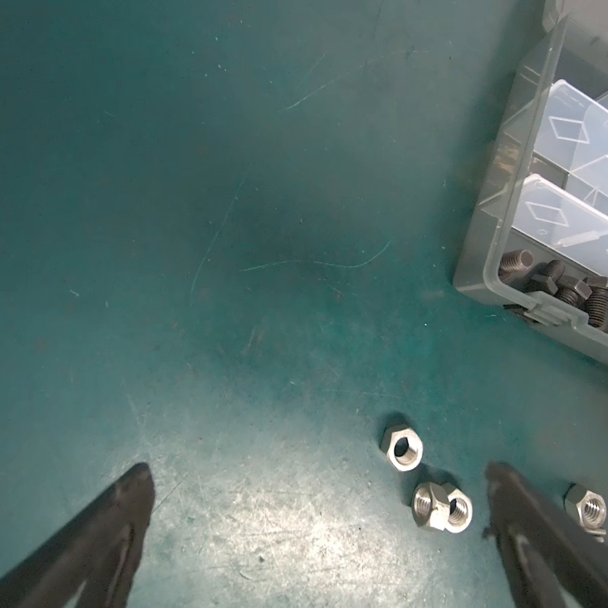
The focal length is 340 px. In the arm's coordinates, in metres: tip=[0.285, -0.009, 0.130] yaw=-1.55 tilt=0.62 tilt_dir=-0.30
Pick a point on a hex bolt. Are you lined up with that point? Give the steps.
Hex bolt: pixel (606, 288)
Where the gripper would land, going straight down: (272, 404)
Offset right in the picture ~ 0.243 m
Offset up in the picture ~ 0.071 m
Picture right, in the arm's axes = (cos(yaw), sin(yaw)) = (cos(-1.55), sin(-1.55)) = (0.021, -1.000)
Picture up, in the arm's axes = (-sin(yaw), cos(yaw)) = (1.000, 0.021)
Move = offset right * picture right + offset up * picture up = 0.243 * (0.021, -1.000) + 0.071 * (1.000, 0.021) = (0.076, -0.242) m
New position = tip + move = (0.285, -0.009) + (0.076, -0.242) = (0.361, -0.251) m
Length of the move = sqrt(0.076**2 + (-0.242)**2) = 0.254 m
Lined up (within 0.02 m)? 0.254 >= 0.02, so no
